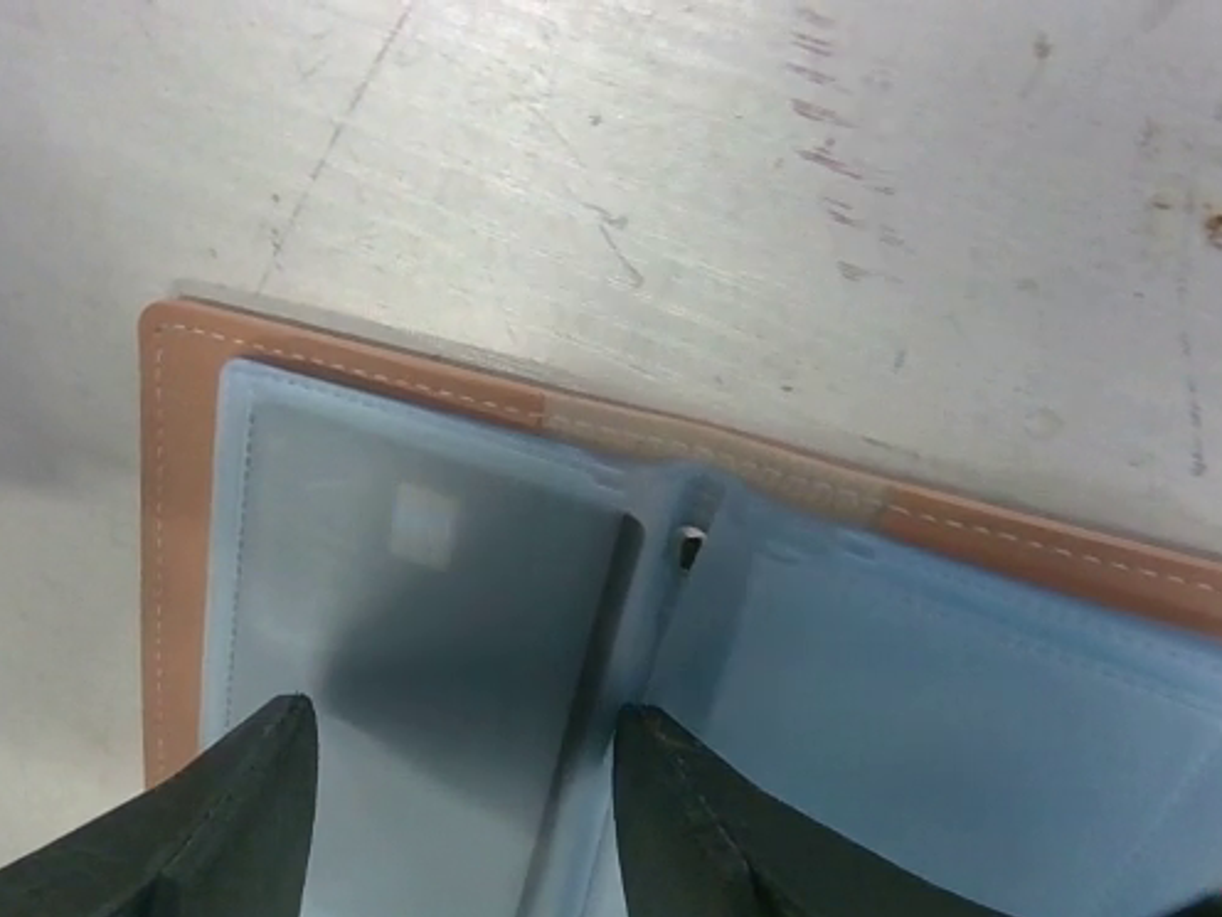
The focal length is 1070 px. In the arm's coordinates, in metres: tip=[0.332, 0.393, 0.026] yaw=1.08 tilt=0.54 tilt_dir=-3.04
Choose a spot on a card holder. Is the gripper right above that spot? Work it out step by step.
Card holder: at (479, 580)
Going straight down, the gripper lands at: (466, 711)
Error right in the image ≈ 0.002 m
Error up in the image ≈ 0.020 m
Image right, in the arm's axes = (cos(yaw), sin(yaw)) = (cos(1.08), sin(1.08)) = (0.471, 0.882)
Image up, in the arm's axes = (-sin(yaw), cos(yaw)) = (-0.882, 0.471)
Move = error right × image right + error up × image up = 0.002 × (0.471, 0.882) + 0.020 × (-0.882, 0.471) = (-0.017, 0.011) m
Target = tip + move = (0.332, 0.393) + (-0.017, 0.011) = (0.315, 0.404) m
Length of the move = √((-0.017)² + 0.011²) = 0.02025 m
Lined up (within 0.02 m)? 0.02025 ≥ 0.02, so no
